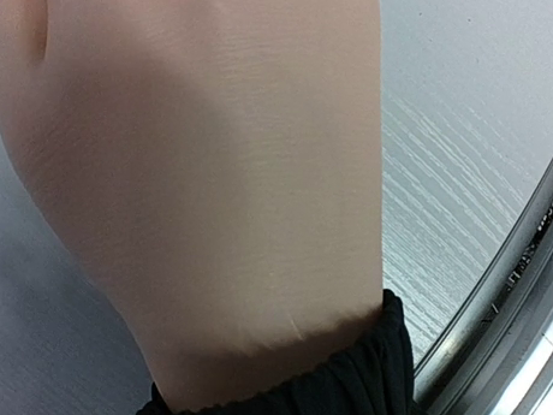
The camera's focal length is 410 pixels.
Estimate depth: point (131, 227). In m, please. -> approximately 0.065 m
What's the range from the camera to point (225, 89), in m? -> approximately 0.062 m
what is the distance from camera to point (464, 66) minus the distance to point (349, 64)
In m, please. -> approximately 0.054 m
What depth does the camera see point (290, 59) at, in m? -> approximately 0.066 m
